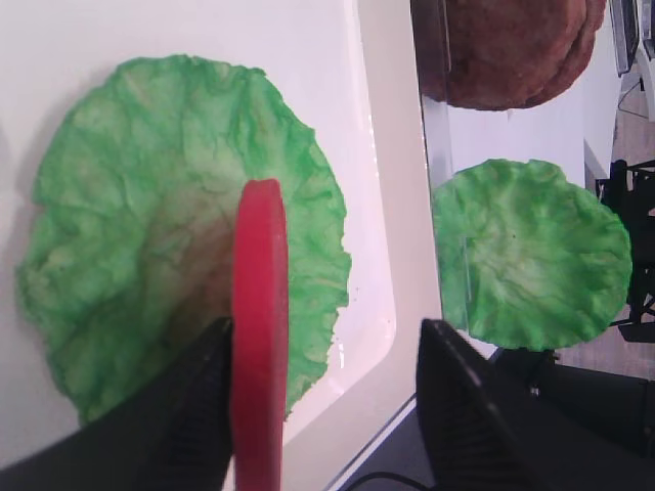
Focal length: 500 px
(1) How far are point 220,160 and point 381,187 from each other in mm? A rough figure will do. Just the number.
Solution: 121
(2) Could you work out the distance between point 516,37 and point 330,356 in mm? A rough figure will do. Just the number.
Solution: 168
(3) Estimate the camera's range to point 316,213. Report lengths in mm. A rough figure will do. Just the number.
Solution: 190
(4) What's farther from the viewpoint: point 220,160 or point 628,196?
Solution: point 628,196
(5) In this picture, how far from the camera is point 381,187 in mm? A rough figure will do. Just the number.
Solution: 261
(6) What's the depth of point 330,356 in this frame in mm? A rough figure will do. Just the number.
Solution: 234
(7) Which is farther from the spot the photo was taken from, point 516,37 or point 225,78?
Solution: point 516,37
